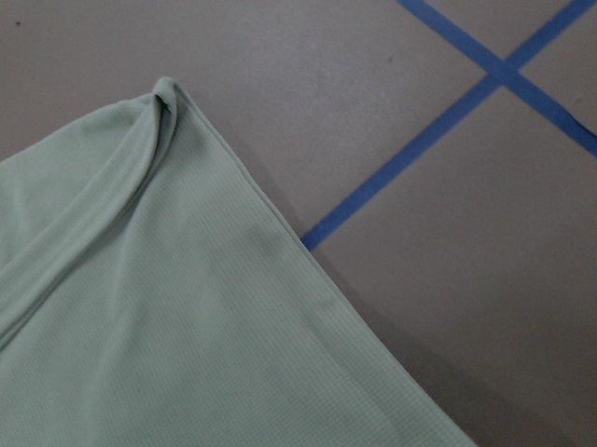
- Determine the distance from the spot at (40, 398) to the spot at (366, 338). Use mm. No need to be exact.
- 209 millimeters.
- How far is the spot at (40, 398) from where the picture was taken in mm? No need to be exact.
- 268 millimeters.
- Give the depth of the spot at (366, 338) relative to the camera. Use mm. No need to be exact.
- 211 millimeters.
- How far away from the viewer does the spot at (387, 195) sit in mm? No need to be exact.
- 235 millimeters.
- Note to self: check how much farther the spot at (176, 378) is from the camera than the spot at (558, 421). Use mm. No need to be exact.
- 48 millimeters.
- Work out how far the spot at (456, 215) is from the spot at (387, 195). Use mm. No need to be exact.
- 37 millimeters.
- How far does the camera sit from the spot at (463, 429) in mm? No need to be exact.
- 198 millimeters.
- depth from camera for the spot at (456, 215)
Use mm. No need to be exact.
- 221 millimeters.
